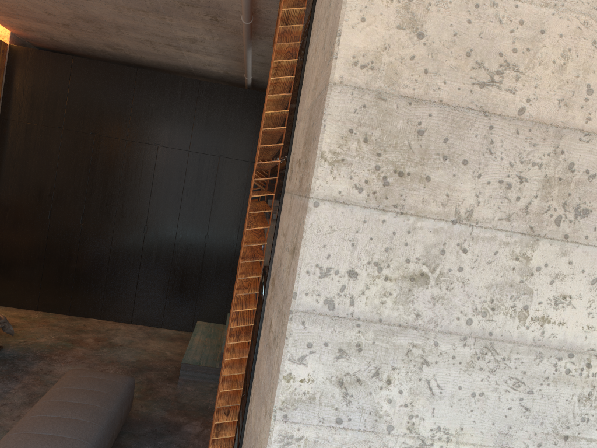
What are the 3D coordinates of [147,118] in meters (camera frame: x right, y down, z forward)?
(-1.78, -1.25, 6.08)

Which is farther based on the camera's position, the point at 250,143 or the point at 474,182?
the point at 250,143

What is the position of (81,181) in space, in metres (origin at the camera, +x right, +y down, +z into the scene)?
(-2.55, -0.50, 6.07)

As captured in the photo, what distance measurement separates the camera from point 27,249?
607cm

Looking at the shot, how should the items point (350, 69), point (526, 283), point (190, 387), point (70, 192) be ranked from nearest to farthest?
point (350, 69), point (526, 283), point (190, 387), point (70, 192)

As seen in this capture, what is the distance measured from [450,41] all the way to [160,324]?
19.5 ft

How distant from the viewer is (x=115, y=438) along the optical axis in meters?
3.42

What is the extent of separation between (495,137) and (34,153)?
6.16 meters

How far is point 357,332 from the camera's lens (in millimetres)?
922

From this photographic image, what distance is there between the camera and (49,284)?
6.13 m

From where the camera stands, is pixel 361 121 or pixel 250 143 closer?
pixel 361 121

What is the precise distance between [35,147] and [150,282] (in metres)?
2.04

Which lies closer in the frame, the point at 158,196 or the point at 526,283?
the point at 526,283

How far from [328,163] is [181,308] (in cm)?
571

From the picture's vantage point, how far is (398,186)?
909 mm

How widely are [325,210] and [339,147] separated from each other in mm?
110

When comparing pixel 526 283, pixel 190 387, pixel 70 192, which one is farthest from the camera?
pixel 70 192

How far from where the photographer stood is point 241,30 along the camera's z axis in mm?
4338

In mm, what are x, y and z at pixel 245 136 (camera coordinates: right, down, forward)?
(-641, -1047, 6208)

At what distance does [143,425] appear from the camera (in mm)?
3863

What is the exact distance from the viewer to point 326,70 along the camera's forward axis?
955mm

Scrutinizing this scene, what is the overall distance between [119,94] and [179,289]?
94.7 inches

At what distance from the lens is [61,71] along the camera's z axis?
5958 mm
